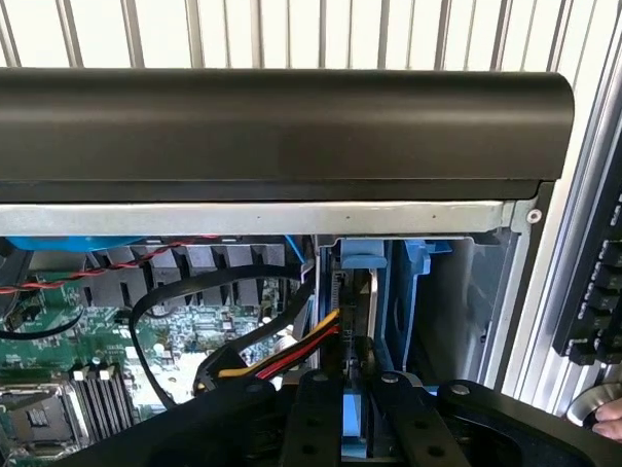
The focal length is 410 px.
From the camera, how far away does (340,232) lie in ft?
0.432

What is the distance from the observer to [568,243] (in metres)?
0.332

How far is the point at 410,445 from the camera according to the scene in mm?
75

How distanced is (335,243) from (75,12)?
23.2cm

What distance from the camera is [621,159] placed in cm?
28.9

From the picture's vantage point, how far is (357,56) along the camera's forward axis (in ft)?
0.872

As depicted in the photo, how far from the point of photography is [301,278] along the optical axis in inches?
7.48

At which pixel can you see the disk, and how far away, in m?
[363,255], 0.146 m

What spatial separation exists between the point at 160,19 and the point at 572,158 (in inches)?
12.18

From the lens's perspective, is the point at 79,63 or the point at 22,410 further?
the point at 22,410

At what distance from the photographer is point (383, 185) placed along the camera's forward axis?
126 millimetres

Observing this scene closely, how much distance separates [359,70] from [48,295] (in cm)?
30.3

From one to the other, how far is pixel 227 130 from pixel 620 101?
30.7 centimetres

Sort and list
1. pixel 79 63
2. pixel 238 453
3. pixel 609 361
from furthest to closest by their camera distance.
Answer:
pixel 609 361, pixel 79 63, pixel 238 453

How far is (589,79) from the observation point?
281mm

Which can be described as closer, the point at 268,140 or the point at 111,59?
the point at 268,140

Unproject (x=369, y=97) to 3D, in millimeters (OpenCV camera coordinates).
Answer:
(17, -40, 117)

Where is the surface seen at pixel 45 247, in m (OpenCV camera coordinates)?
(-0.095, 0.005, 0.144)
